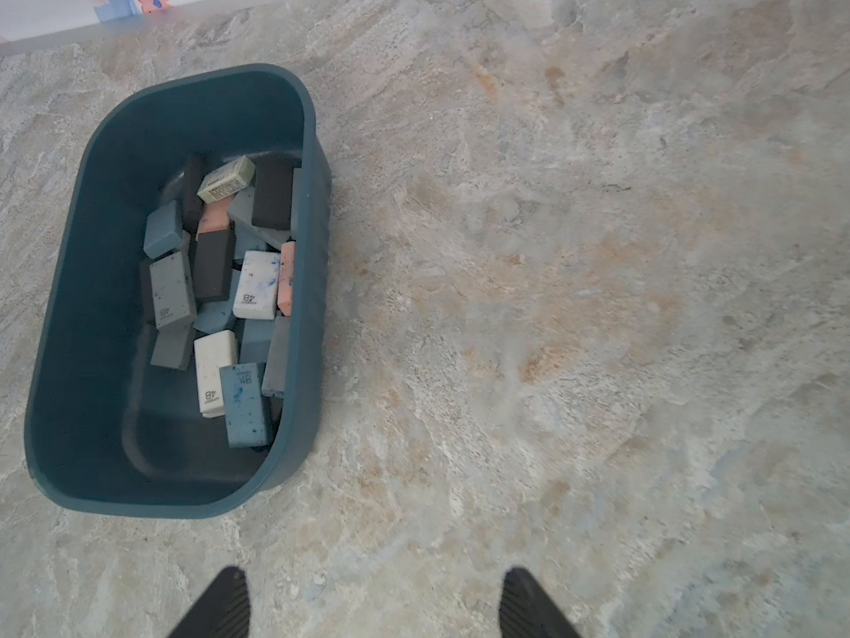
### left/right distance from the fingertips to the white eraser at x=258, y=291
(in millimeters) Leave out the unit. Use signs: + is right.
-77

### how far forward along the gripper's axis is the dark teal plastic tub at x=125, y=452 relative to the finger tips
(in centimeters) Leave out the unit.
17.2

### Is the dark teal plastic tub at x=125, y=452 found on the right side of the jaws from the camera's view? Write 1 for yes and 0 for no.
0

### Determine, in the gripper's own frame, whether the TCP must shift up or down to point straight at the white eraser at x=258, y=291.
down

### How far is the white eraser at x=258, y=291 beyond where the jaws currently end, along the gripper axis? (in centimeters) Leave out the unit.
20.8

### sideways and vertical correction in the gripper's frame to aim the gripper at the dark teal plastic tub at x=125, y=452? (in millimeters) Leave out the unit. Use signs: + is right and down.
-165, 112

